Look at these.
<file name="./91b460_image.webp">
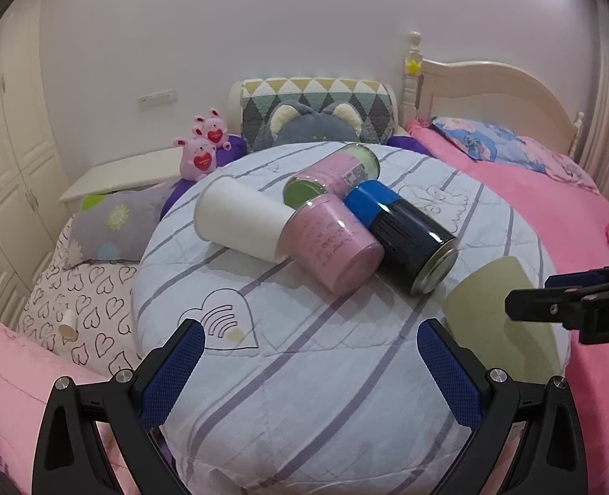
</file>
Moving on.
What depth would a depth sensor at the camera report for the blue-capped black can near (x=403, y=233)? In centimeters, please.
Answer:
20
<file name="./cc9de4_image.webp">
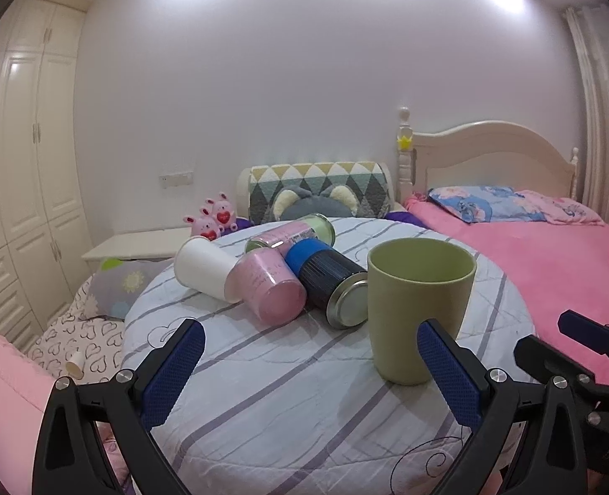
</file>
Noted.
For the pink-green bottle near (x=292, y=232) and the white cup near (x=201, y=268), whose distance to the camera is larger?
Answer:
pink-green bottle
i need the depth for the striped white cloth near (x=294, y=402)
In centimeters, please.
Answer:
17
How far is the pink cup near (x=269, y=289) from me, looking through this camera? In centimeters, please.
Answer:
24
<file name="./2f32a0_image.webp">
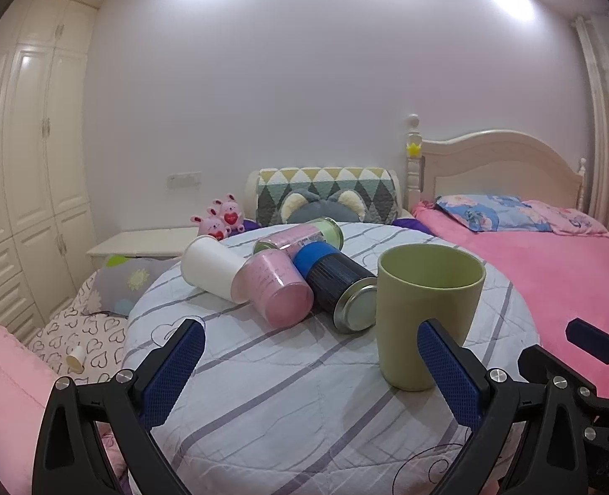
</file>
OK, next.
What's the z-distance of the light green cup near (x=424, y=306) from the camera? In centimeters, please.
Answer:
14
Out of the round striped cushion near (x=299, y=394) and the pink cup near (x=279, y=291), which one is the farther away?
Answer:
pink cup
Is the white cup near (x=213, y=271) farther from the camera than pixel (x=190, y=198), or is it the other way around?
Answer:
pixel (x=190, y=198)
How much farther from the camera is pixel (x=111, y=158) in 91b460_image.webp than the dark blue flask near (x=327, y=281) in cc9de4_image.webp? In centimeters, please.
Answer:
97
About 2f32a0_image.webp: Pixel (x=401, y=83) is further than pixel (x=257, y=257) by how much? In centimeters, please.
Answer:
82
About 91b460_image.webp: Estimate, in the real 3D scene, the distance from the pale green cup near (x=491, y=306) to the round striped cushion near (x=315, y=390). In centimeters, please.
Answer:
13
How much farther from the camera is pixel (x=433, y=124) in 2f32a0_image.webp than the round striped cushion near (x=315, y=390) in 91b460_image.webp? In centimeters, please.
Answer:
101
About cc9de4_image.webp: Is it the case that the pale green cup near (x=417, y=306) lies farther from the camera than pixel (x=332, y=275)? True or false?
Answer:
false
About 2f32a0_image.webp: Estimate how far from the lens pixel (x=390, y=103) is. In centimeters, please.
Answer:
115
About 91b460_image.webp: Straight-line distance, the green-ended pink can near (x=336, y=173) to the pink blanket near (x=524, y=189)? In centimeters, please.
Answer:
94
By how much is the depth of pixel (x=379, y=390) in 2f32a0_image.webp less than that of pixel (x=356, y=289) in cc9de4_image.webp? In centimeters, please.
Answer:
6
